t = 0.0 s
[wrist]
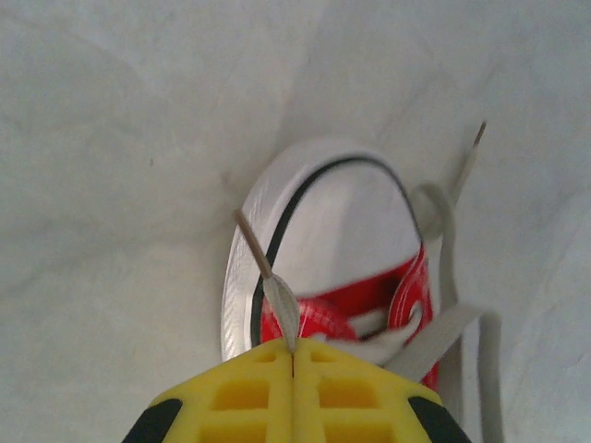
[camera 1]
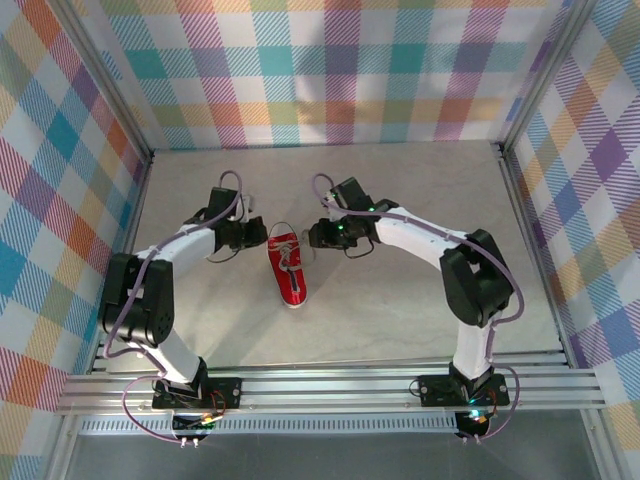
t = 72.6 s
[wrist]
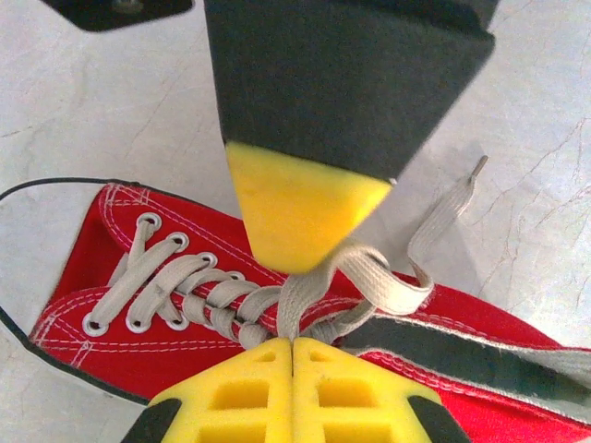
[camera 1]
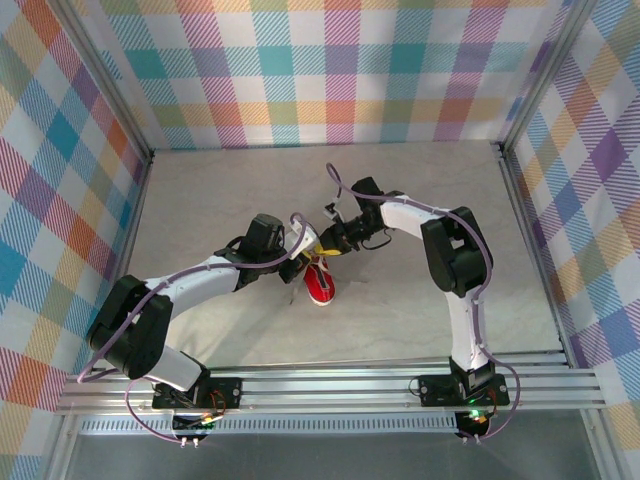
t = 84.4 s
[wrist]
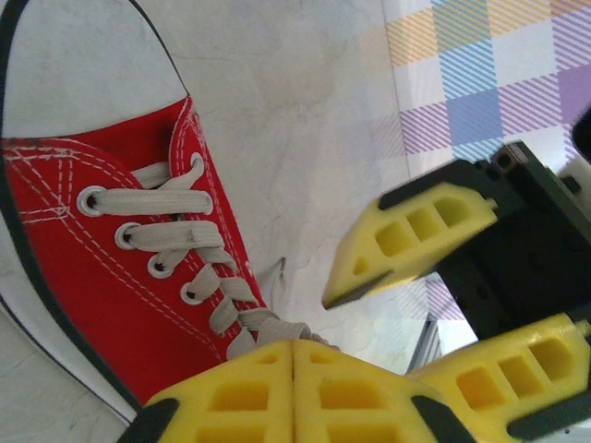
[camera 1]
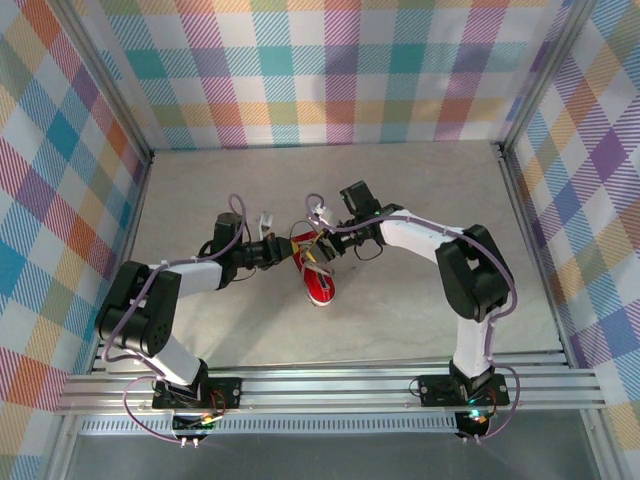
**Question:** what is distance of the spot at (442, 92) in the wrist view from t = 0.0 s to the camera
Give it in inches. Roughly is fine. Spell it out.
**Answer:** eight inches

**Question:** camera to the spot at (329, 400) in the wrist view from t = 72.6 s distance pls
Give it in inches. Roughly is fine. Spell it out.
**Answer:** three inches

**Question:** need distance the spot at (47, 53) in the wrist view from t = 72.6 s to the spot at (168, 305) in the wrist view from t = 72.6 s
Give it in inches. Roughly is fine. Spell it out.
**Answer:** eight inches

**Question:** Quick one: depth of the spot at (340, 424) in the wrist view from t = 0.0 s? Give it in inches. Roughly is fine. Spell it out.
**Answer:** two inches

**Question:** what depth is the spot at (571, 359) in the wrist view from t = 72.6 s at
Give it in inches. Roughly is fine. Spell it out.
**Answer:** four inches

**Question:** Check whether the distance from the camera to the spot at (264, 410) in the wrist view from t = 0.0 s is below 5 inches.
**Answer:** yes

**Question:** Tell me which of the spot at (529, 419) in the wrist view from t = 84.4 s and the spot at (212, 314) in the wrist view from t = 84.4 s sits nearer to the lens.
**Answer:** the spot at (529, 419) in the wrist view from t = 84.4 s

